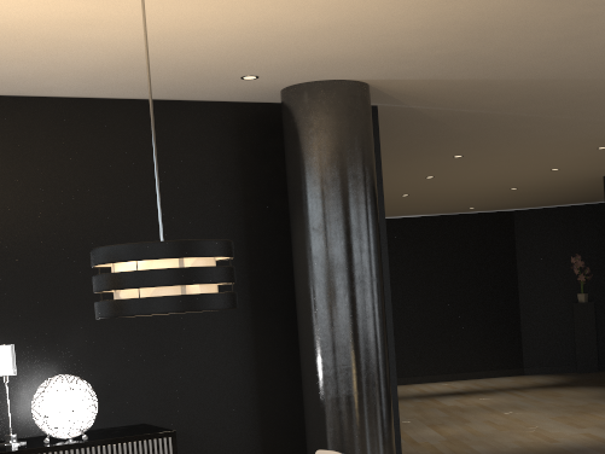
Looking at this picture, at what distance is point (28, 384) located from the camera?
6.20m

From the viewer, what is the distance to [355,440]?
6309 millimetres

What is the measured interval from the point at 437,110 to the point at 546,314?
33.7 ft

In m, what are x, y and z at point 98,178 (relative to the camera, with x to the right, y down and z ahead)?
(-1.21, -0.28, 6.51)

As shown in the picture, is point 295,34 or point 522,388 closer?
point 295,34

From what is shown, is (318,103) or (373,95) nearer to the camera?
(318,103)

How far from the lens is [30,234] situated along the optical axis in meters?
6.30

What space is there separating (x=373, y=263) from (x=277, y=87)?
121 centimetres

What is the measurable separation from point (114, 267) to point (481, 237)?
13.9m

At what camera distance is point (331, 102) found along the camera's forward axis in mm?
6460

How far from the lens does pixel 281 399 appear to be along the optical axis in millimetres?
6862

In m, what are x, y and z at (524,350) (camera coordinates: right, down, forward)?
(3.67, 2.03, 17.34)

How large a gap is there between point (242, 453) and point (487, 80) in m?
2.82

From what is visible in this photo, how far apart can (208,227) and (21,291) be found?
1.21 m

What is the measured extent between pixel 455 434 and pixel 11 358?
19.1ft

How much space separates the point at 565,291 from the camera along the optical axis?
1724 cm

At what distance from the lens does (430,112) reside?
25.6ft

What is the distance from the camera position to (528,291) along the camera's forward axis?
57.0ft

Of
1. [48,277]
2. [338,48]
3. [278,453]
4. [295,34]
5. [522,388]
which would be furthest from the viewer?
[522,388]

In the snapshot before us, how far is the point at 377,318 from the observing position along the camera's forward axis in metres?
6.46

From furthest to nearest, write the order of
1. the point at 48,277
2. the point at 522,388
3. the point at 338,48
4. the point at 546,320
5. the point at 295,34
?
the point at 546,320 → the point at 522,388 → the point at 48,277 → the point at 338,48 → the point at 295,34

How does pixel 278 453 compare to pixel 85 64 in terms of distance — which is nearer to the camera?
pixel 85 64

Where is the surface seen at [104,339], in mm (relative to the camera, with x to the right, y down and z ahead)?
(-1183, 679, 6419)
